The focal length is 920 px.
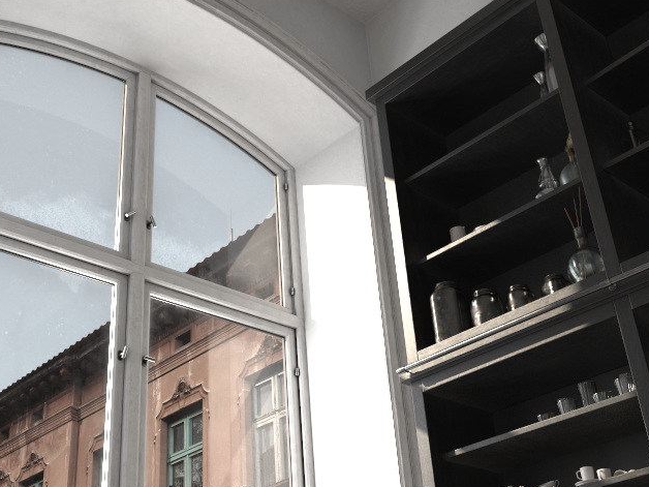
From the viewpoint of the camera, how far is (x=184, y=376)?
11.9 ft

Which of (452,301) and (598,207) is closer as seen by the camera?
(598,207)

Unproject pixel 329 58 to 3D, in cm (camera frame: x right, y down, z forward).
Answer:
(2, -88, 436)

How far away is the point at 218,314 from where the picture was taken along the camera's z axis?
3.87 meters

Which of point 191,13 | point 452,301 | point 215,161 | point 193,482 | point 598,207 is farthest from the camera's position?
point 215,161

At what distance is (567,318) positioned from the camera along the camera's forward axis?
283cm

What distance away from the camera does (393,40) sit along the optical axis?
453 centimetres

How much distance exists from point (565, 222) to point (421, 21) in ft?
5.20

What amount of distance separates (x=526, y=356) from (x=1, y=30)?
241cm

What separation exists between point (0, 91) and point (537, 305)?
2.20m

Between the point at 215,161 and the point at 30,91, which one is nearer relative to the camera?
the point at 30,91

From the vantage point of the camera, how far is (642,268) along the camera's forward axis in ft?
8.59

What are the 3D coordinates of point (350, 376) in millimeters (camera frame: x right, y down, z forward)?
(109, 557, 3849)

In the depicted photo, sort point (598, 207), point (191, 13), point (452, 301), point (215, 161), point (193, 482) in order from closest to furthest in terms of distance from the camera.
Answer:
1. point (598, 207)
2. point (452, 301)
3. point (193, 482)
4. point (191, 13)
5. point (215, 161)

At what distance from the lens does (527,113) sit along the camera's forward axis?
3.29 metres

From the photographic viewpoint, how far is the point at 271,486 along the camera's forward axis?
3711 mm

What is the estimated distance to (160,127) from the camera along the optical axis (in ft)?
13.5

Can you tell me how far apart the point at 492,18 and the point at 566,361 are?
1317 millimetres

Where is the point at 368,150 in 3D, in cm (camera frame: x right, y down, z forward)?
(20, -43, 425)

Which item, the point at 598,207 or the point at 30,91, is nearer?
the point at 598,207

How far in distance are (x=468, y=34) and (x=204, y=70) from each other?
1.27 m

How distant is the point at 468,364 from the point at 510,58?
4.16 ft

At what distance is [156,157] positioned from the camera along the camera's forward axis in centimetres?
401
